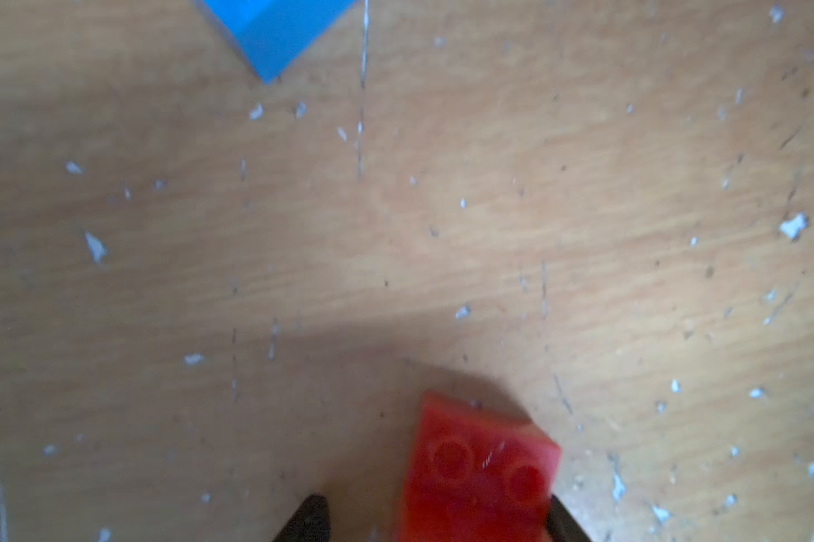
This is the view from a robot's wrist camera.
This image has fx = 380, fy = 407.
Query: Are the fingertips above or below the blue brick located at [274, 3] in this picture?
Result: In the picture, the fingertips are below the blue brick located at [274, 3].
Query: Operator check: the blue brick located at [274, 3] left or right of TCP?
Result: Hmm, left.
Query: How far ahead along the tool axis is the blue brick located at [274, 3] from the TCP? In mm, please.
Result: The blue brick located at [274, 3]: 39 mm.
